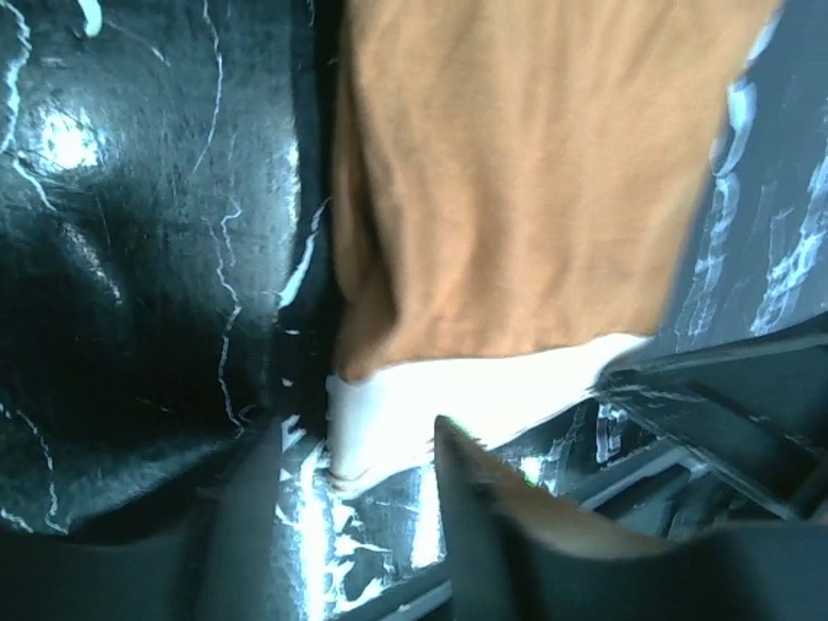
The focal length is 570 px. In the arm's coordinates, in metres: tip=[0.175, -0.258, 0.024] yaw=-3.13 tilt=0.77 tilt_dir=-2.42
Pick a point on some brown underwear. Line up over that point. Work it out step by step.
Brown underwear: at (524, 141)
Where the gripper would land: (335, 408)
Offset right in the picture ≈ 0.057 m
Offset up in the picture ≈ 0.070 m
Picture right, in the arm's axes = (cos(yaw), sin(yaw)) = (cos(-3.13), sin(-3.13)) = (-1.000, -0.012)
Picture up, in the arm's axes = (-sin(yaw), cos(yaw)) = (0.012, -1.000)
Move = offset right · picture right + offset up · picture up = 0.057 · (-1.000, -0.012) + 0.070 · (0.012, -1.000) = (-0.056, -0.071) m
Goal = tip + move = (0.175, -0.258) + (-0.056, -0.071) = (0.119, -0.329) m
Length of the move = √((-0.056)² + (-0.071)²) = 0.090 m
Already lined up (within 0.02 m)? 0.090 ≥ 0.02, so no
